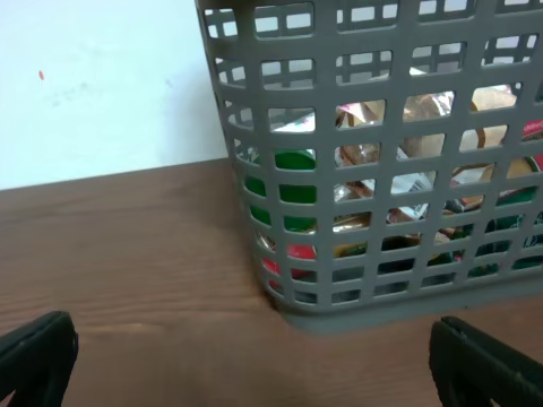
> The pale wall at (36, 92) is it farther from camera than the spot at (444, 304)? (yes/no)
yes
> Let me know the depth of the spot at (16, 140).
~54.7 cm
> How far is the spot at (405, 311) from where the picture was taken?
~31.0 cm
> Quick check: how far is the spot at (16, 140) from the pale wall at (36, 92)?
~8.9 cm
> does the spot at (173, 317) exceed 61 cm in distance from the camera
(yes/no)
no
